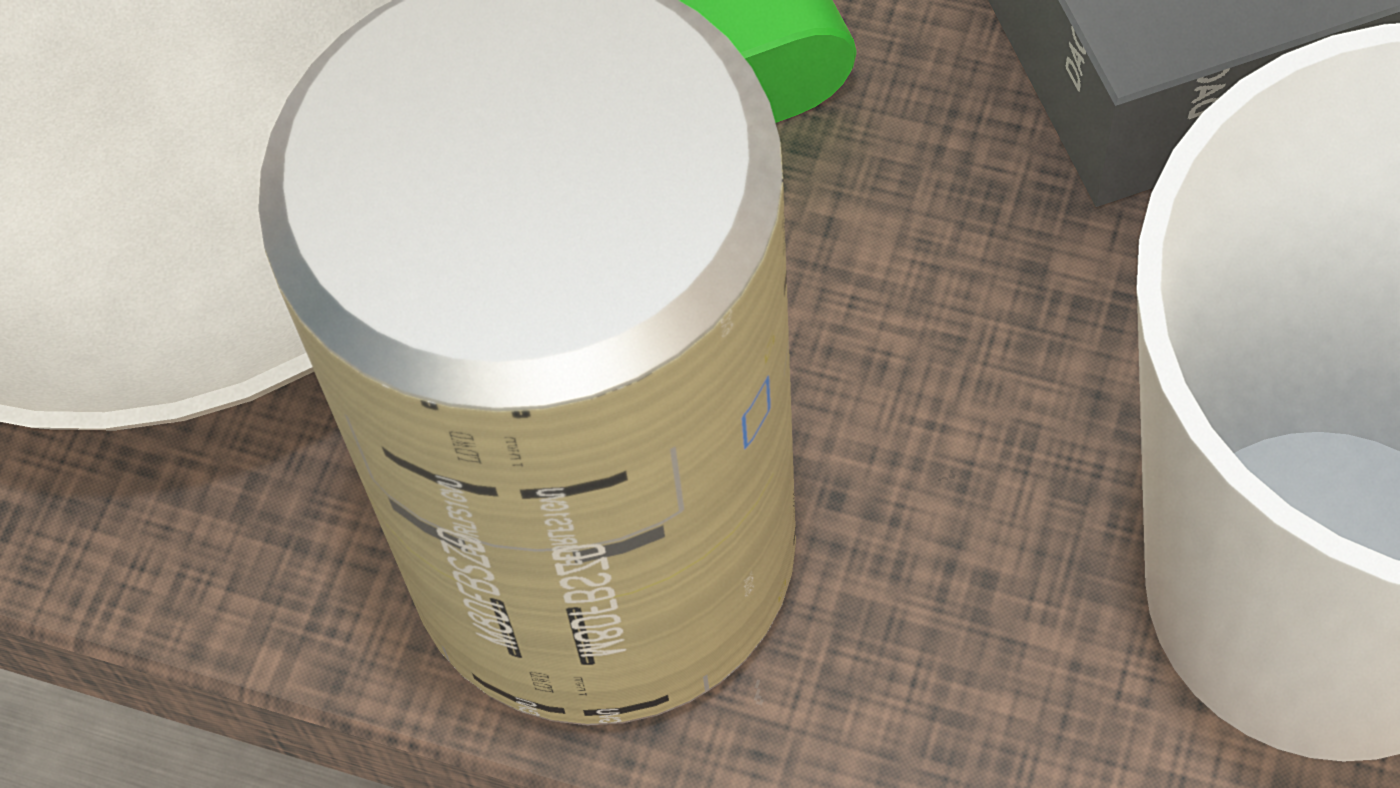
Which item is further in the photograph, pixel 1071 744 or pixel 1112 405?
pixel 1112 405

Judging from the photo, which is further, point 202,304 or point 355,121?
point 202,304

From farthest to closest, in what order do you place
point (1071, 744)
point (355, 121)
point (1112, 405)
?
point (1112, 405) > point (1071, 744) > point (355, 121)

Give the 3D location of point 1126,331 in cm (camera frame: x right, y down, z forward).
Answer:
(7.6, -1.1, 40.6)

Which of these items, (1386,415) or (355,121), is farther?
(1386,415)

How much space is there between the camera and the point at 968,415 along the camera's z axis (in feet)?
1.311

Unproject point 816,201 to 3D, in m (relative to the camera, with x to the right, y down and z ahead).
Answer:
(0.022, -0.036, 0.421)

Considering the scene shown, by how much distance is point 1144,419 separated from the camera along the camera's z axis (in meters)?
0.319

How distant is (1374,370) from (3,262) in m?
0.244

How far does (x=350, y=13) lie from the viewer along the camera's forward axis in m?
0.437

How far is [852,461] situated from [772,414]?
81mm

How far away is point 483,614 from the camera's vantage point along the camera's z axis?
0.337 m

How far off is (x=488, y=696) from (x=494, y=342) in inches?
4.85

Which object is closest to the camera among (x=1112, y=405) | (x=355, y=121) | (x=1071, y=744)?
(x=355, y=121)

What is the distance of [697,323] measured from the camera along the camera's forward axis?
274mm

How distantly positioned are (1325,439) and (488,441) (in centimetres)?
17.2

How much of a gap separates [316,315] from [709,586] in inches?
3.41

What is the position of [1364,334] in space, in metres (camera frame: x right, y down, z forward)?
(0.107, -0.010, 0.367)

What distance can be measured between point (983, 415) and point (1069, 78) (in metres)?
0.063

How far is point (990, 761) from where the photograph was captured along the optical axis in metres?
0.371

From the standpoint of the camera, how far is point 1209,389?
364 mm

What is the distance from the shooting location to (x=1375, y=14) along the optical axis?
39.3 centimetres

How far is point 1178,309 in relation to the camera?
32.9 centimetres
